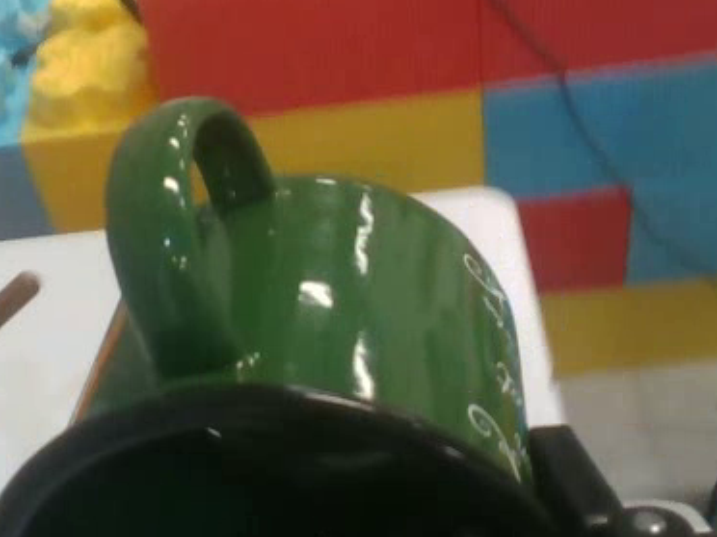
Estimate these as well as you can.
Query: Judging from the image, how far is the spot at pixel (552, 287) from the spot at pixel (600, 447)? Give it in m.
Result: 0.203 metres
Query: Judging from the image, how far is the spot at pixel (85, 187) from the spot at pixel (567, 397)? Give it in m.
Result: 0.632 metres
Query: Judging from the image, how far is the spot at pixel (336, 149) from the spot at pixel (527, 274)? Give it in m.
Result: 0.402 metres
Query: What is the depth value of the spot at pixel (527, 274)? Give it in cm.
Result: 78.5 centimetres
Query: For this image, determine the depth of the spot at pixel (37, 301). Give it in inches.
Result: 32.0 inches
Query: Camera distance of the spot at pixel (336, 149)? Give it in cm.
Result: 114.4 centimetres
